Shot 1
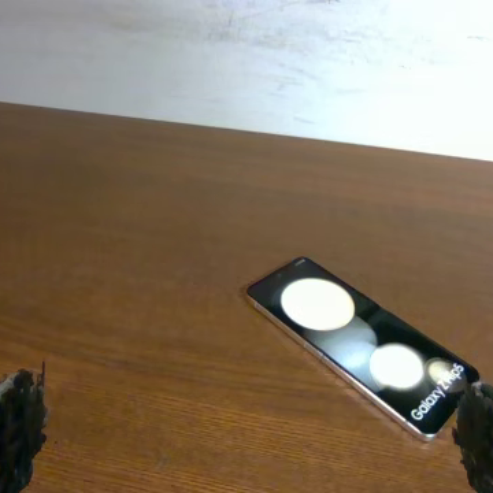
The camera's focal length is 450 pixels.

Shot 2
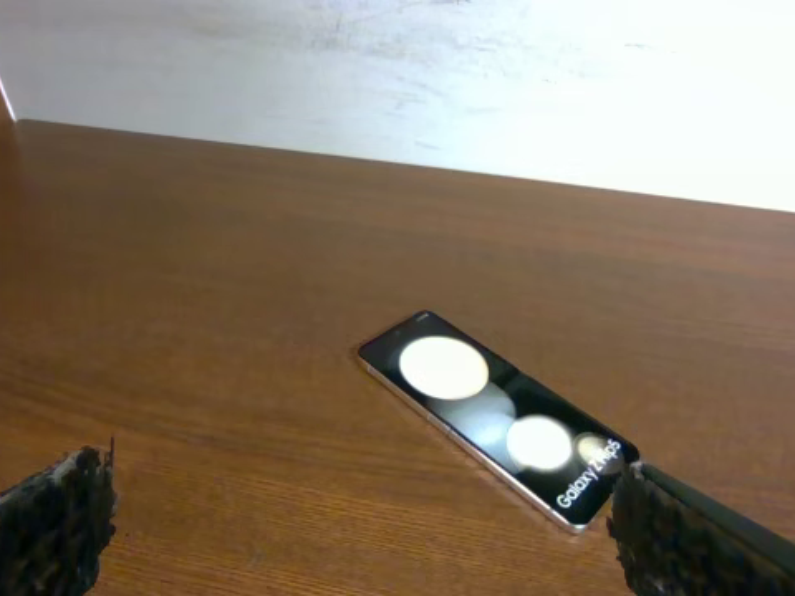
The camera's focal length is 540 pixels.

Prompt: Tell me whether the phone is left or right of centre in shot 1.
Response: right

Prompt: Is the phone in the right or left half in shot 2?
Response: right

